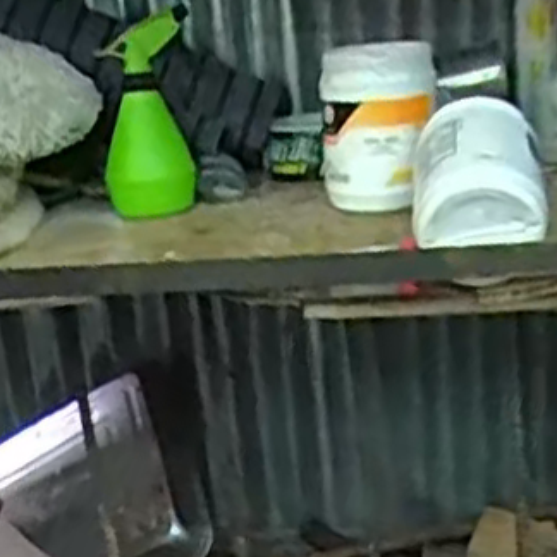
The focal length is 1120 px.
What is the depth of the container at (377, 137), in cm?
97.0
